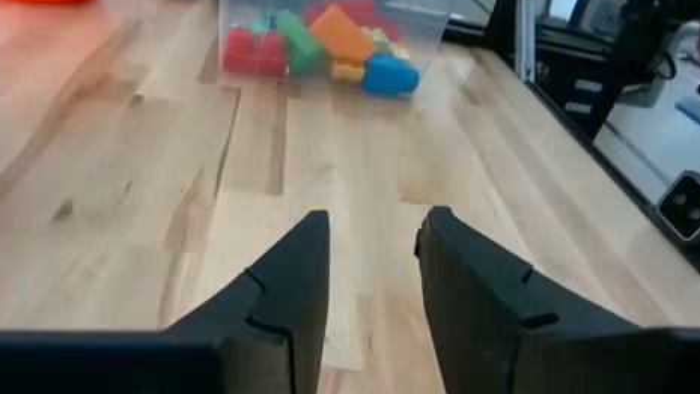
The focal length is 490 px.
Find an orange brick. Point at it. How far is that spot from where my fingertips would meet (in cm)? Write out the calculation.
Where the fingertips would meet: at (374, 228), depth ~ 11.0 cm
Orange brick: at (336, 32), depth ~ 47.4 cm
Forward = object depth - fingertip depth = 47.4 - 11.0 = 36.4 cm
Right of the fingertips ~ -0.3 cm
Down from the fingertips ~ -12.7 cm
Distance = sqrt(forward**2 + right**2 + down**2) = sqrt(36.4**2 + (-0.3)**2 + (-12.7)**2) = 38.6 cm
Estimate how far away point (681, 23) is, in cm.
75.9
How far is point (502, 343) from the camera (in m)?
0.065
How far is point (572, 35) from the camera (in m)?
0.860
